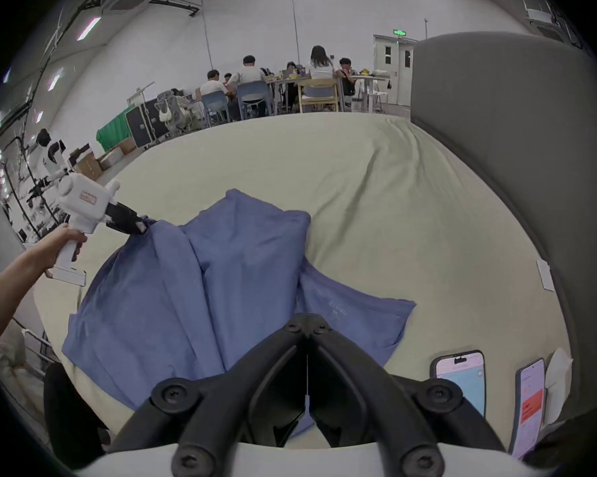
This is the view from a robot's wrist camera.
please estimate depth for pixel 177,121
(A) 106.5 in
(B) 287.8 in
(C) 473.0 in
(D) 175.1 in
A
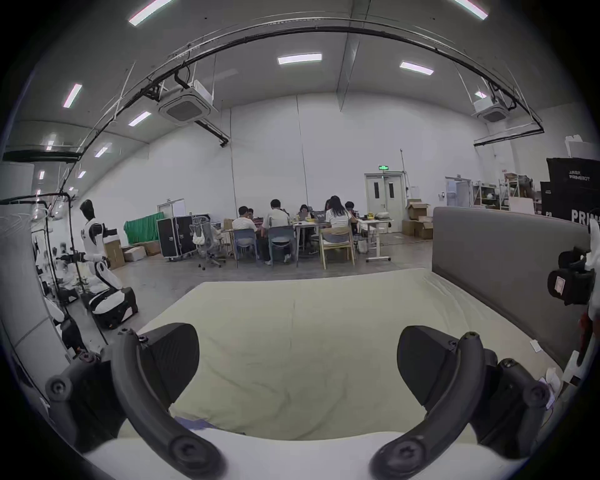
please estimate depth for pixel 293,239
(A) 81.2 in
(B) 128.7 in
B
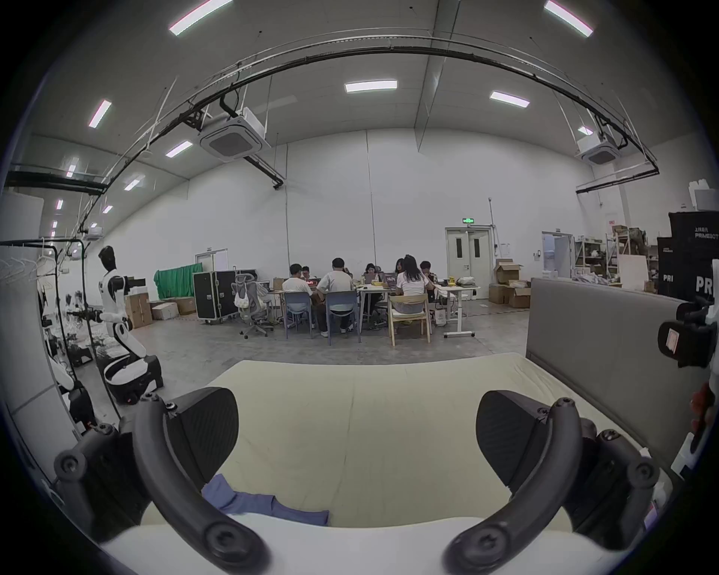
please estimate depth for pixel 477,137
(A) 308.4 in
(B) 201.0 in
B
